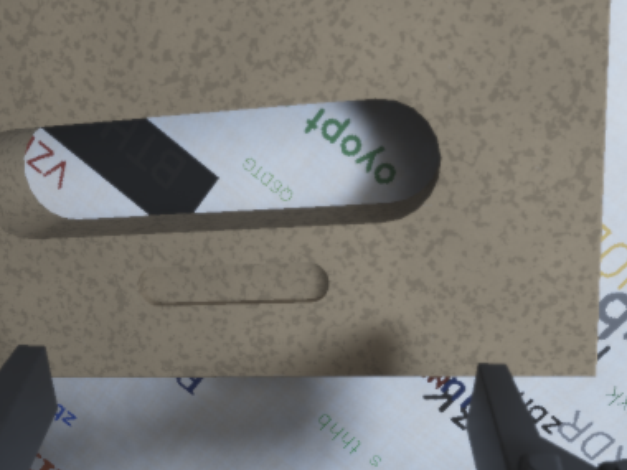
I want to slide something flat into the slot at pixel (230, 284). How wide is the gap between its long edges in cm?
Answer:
approx. 1 centimeter
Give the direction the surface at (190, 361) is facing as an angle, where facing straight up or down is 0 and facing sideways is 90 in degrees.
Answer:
approx. 0°
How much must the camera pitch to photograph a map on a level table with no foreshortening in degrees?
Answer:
approx. 17°
